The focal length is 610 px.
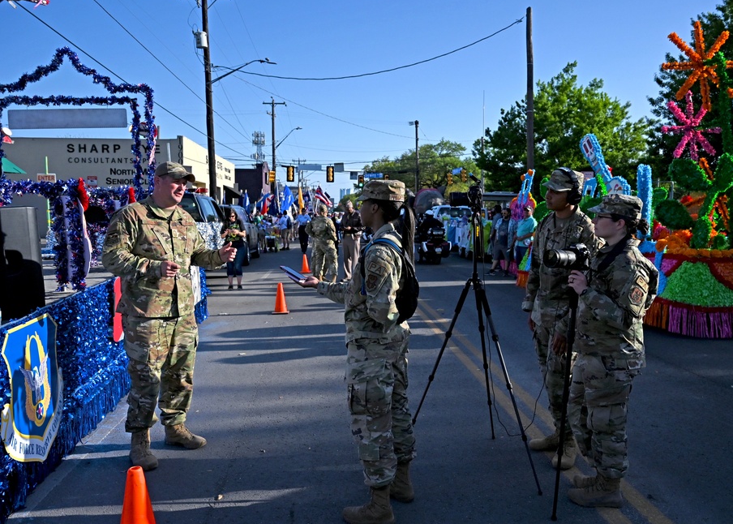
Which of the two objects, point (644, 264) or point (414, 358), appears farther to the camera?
point (414, 358)

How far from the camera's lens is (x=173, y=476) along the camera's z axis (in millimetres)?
4104

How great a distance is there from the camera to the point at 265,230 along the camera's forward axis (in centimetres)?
2670

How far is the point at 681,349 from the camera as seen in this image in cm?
747

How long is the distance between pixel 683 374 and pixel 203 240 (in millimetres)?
5065

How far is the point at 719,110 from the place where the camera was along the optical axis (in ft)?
29.2

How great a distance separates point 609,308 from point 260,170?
7441cm

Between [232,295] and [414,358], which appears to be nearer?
[414,358]

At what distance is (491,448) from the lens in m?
4.46

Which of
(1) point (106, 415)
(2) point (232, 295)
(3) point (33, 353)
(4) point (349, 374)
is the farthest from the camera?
(2) point (232, 295)

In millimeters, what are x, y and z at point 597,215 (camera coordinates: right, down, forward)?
(1341, -271, 3502)

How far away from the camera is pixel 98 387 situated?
5.03 m

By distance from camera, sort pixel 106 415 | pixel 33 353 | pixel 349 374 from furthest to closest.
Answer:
pixel 106 415, pixel 33 353, pixel 349 374

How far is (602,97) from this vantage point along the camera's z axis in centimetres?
4119

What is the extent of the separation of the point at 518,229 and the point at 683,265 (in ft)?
18.5

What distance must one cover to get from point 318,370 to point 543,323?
3.13m

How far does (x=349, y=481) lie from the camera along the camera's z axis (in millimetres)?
3956

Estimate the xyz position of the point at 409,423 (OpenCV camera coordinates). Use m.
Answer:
(0.26, 0.97, 3.64)

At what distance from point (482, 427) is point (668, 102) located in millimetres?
7765

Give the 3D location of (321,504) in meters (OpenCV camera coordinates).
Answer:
(-0.27, 1.45, 3.65)

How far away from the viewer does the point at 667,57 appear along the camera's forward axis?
98.7 feet

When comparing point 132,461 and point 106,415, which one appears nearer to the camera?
point 132,461

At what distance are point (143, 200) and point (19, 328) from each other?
1188 mm
